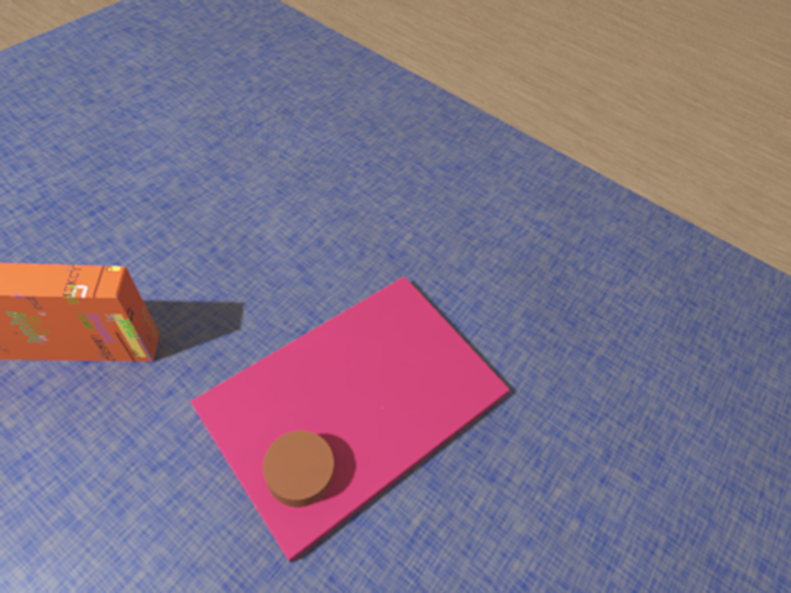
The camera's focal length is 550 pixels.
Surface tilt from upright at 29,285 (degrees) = 90°
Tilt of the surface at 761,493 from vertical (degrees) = 90°
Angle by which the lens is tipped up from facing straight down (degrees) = 35°
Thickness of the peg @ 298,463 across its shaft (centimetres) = 3.1 centimetres
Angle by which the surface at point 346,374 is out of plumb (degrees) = 90°
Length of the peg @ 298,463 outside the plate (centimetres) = 1.4 centimetres
